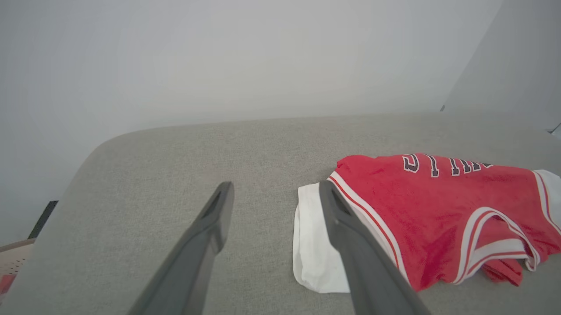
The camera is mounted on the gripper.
- The garment at pixel [438, 218] or the spot at pixel [350, 26]: which one is farther away from the camera?
- The spot at pixel [350, 26] is deeper.
- Depth reading at the spot at pixel [455, 31]? (Unit: meters) Roughly is fine.
- 0.56 metres or so.
- Does the spot at pixel [271, 12] appear deeper in the image than the spot at pixel [462, 230]? True or false?
- True
- Estimate how far from the lens the spot at pixel [173, 24] is. (Unit: meters) Roughly is fine.
- Close to 0.39 metres.
